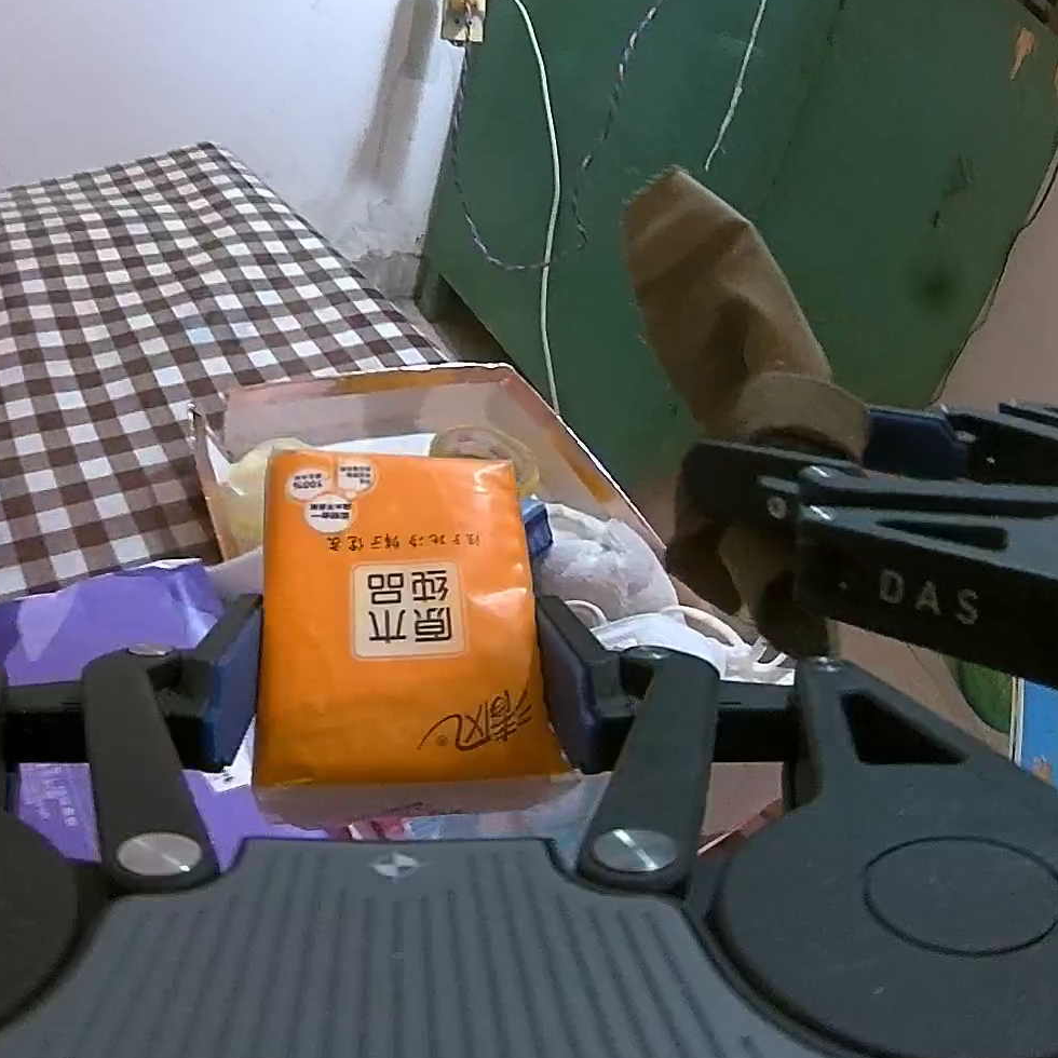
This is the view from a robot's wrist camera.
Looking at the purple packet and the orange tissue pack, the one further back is the purple packet.
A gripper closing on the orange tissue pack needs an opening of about 4.5 cm.
